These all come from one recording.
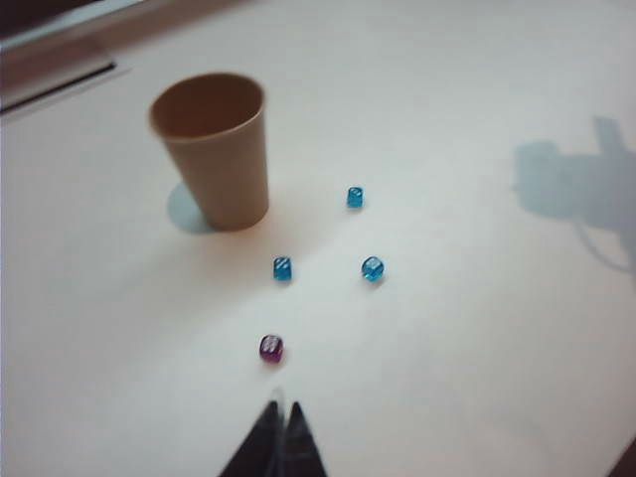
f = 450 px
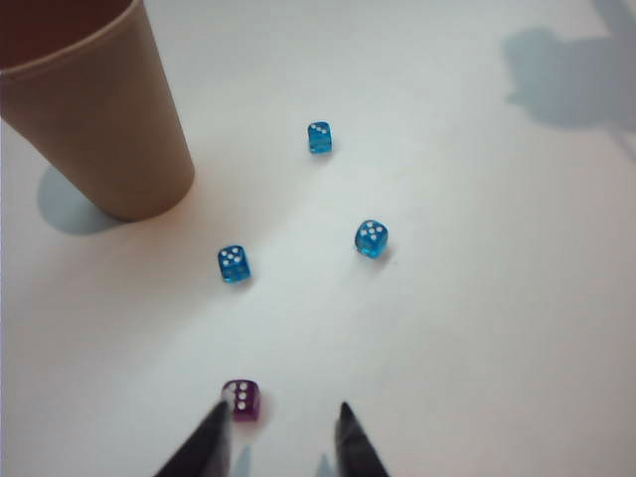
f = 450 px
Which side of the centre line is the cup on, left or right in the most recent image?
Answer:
left
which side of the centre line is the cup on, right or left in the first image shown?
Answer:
left
